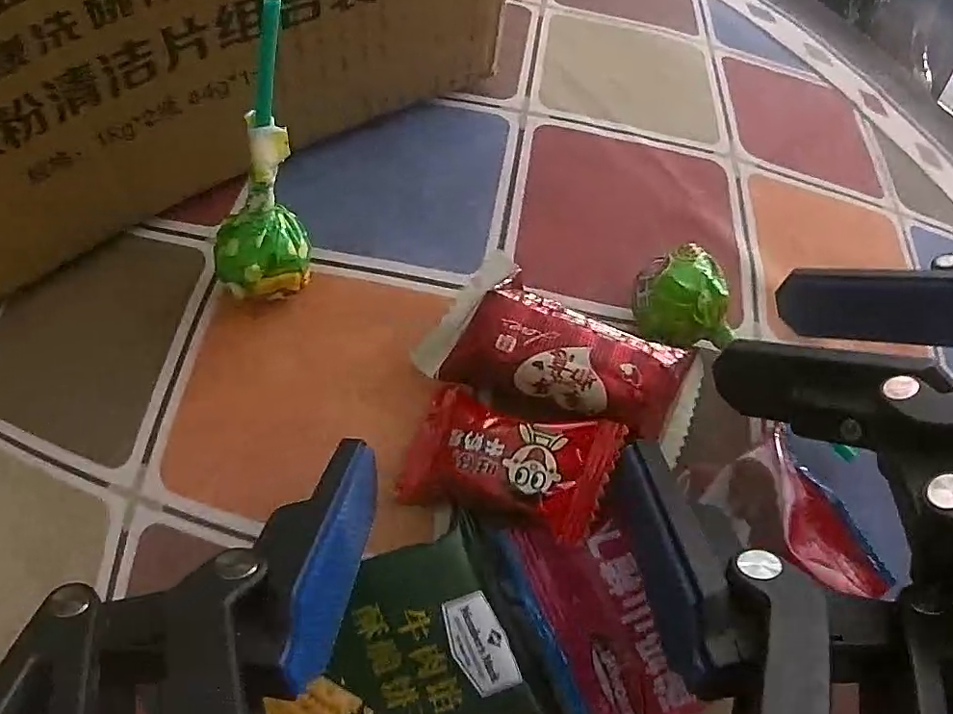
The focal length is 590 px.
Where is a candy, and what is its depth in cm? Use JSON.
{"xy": [507, 340], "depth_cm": 13.0}
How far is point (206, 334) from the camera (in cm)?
14.2
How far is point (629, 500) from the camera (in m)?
0.105
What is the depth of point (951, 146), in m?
0.230
